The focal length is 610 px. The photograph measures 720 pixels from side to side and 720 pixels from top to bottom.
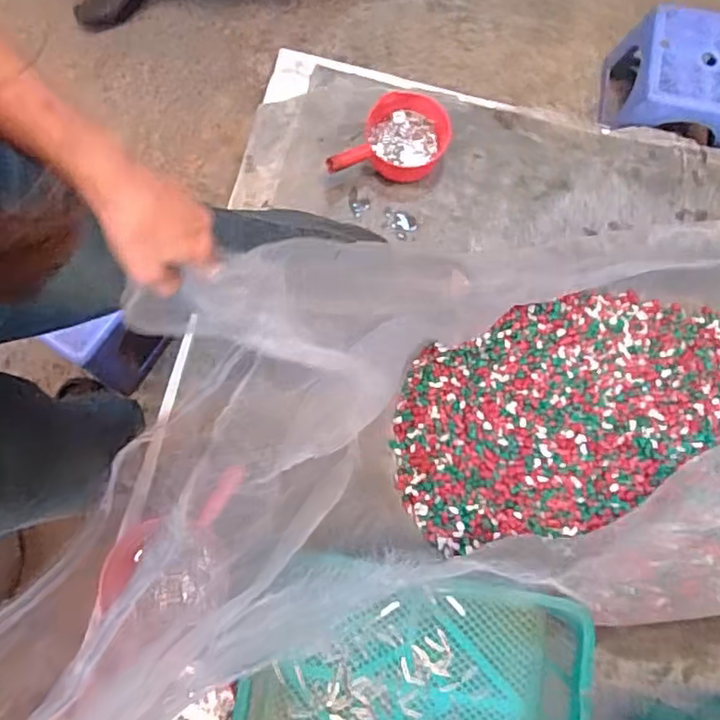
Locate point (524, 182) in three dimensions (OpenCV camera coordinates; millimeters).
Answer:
(306, -333, 1110)

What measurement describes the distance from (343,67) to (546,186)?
1.488 ft

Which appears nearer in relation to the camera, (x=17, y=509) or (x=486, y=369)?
(x=17, y=509)

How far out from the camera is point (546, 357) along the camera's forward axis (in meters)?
1.00

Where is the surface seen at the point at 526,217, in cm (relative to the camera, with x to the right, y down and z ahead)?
(31.0, -26.8, 111.4)

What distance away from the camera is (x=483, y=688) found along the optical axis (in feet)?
3.19

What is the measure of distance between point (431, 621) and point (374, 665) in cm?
11.1

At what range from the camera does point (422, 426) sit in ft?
3.37

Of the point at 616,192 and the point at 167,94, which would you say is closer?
the point at 616,192

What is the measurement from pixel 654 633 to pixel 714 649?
0.08 meters

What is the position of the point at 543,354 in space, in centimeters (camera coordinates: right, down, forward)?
(30.5, -1.1, 100.8)

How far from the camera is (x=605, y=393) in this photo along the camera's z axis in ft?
3.25

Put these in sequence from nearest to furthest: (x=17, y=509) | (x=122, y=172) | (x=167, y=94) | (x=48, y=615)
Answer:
(x=122, y=172) < (x=17, y=509) < (x=48, y=615) < (x=167, y=94)

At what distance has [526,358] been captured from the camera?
101.0cm

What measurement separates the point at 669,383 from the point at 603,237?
0.28 metres

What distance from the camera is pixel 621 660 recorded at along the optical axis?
0.98m

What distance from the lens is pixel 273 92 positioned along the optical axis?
44.74 inches

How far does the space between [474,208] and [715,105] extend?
0.47 m

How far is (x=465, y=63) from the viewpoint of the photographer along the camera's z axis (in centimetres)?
130.3

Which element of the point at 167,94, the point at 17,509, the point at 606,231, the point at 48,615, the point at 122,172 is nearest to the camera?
the point at 122,172

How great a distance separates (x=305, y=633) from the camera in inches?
38.69

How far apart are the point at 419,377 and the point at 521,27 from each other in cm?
85.1

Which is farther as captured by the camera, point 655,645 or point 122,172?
point 655,645
